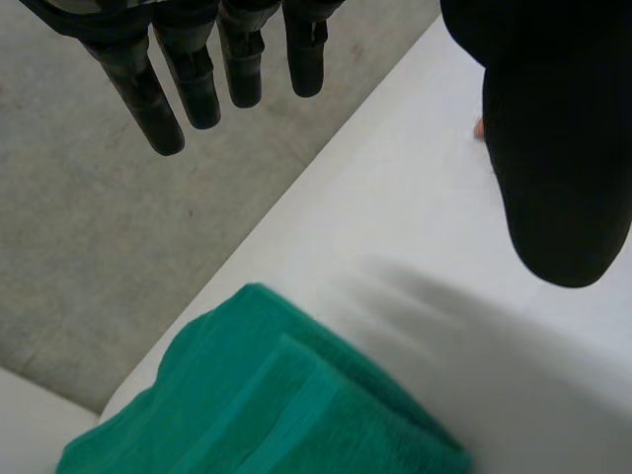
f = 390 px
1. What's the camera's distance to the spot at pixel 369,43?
71.7 centimeters
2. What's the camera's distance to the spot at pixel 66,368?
62.3 centimeters
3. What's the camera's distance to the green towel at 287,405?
27.1 centimeters
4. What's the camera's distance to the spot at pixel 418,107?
49.5 centimeters
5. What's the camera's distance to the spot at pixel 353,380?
24.8 centimeters
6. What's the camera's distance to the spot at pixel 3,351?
58.6 centimeters
